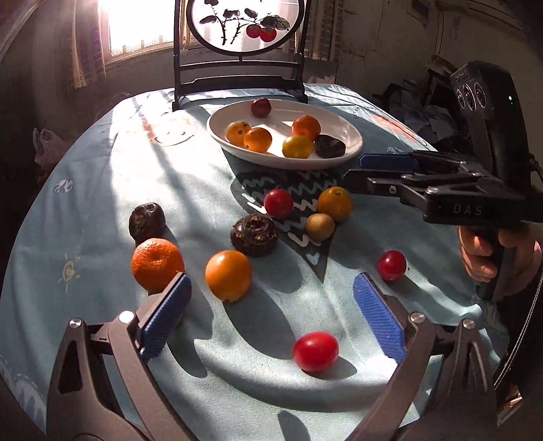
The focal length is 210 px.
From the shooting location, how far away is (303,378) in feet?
0.368

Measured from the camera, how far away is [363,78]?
1.091m

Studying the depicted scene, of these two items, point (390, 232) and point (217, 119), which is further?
point (217, 119)

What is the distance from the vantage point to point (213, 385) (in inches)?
4.10

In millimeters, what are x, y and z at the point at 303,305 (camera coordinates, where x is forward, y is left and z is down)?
(156, -26, 73)

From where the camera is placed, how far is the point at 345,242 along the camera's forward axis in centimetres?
20.3

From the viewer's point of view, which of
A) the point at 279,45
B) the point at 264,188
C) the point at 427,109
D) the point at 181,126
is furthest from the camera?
the point at 427,109

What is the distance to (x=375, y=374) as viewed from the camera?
112mm

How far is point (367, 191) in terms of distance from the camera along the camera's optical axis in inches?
5.49

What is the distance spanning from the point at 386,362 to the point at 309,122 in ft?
1.045

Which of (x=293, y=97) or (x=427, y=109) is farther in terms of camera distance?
(x=427, y=109)

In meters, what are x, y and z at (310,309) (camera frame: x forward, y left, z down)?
(0.153, -0.031, 0.076)

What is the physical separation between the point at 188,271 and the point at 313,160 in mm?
179

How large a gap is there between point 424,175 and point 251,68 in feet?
3.797

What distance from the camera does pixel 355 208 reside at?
240mm

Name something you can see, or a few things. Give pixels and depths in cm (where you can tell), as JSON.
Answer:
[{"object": "white plate", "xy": [353, 144]}, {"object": "mandarin", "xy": [157, 264], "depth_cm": 13.6}, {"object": "dark round fruit", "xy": [254, 234], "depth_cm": 17.7}]

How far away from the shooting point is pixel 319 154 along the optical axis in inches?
11.59

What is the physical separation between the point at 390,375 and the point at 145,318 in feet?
0.579
